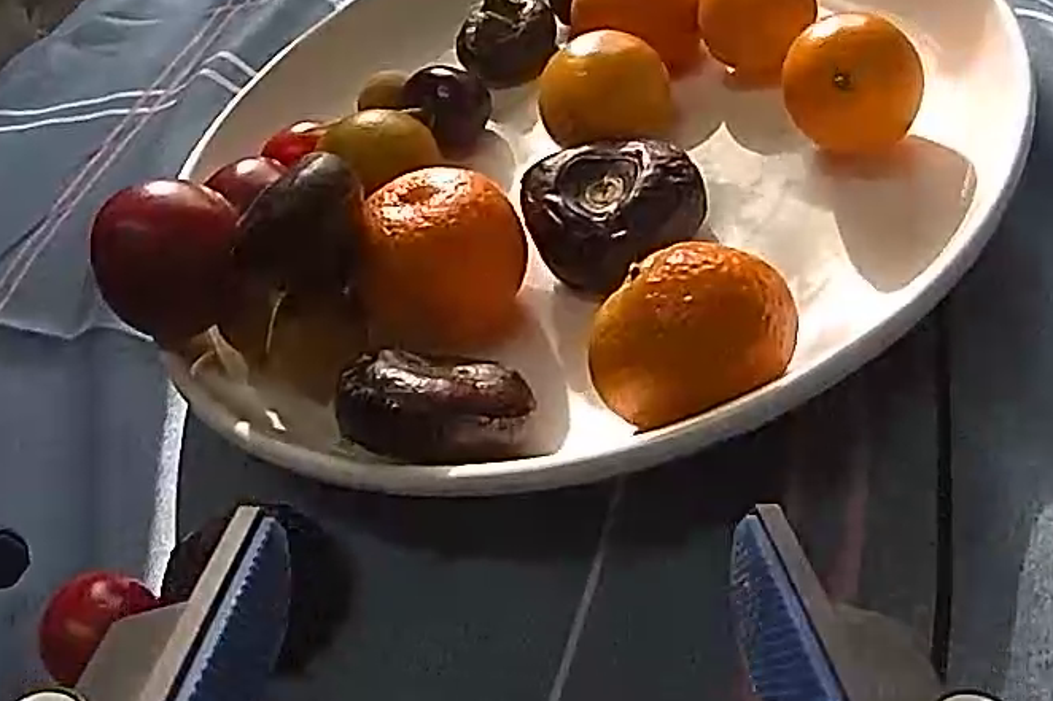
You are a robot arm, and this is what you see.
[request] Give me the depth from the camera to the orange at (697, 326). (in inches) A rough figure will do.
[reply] About 7 in.
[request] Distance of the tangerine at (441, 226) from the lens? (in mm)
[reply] Close to 232 mm.
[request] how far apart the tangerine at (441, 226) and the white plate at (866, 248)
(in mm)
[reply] Close to 102 mm.
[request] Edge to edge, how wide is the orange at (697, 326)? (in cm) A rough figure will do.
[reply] Just about 4 cm.
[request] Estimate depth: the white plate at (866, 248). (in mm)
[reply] 226 mm from the camera.
